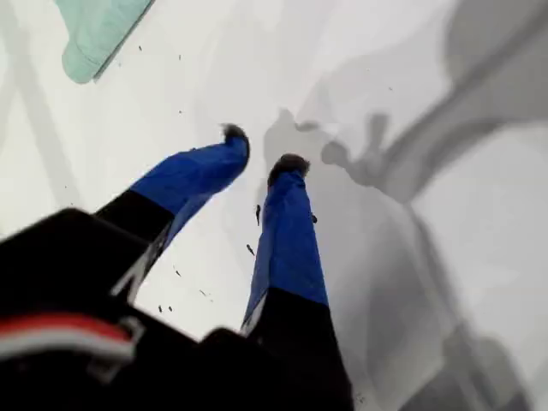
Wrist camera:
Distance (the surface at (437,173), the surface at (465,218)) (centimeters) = 1.9
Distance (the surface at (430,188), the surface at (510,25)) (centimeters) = 6.0
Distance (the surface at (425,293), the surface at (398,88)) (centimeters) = 8.1
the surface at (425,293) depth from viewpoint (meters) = 0.169
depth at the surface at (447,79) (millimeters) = 150
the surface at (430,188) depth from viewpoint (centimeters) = 16.1
